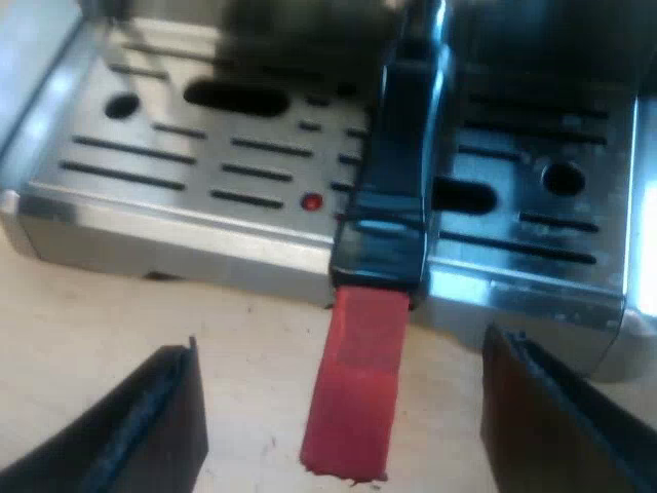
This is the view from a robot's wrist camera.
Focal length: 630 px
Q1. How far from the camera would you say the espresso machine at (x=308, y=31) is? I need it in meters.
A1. 0.318

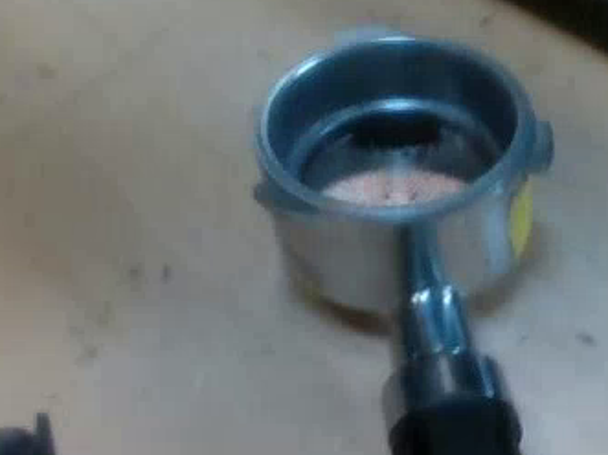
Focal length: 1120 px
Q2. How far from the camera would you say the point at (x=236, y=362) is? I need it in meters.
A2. 0.245

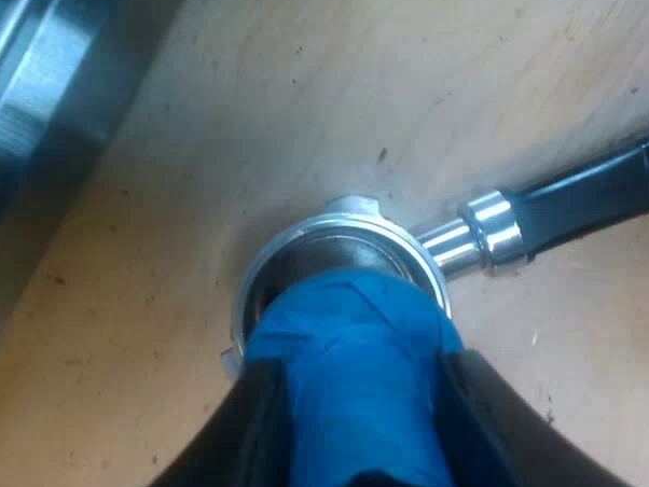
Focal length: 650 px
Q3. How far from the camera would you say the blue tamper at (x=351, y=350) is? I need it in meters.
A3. 0.123

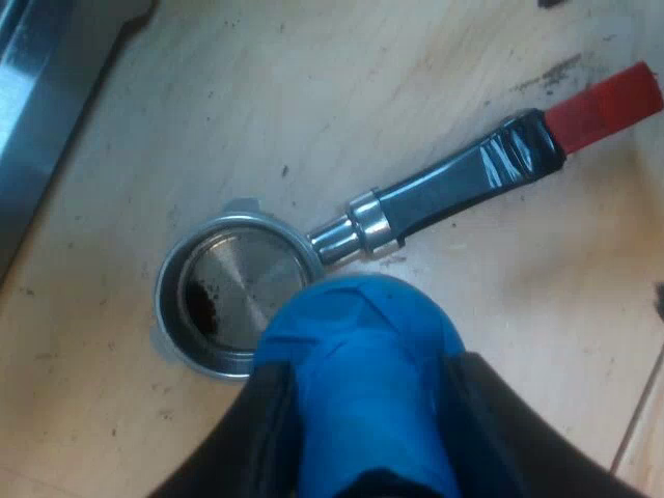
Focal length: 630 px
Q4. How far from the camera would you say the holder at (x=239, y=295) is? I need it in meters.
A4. 0.236

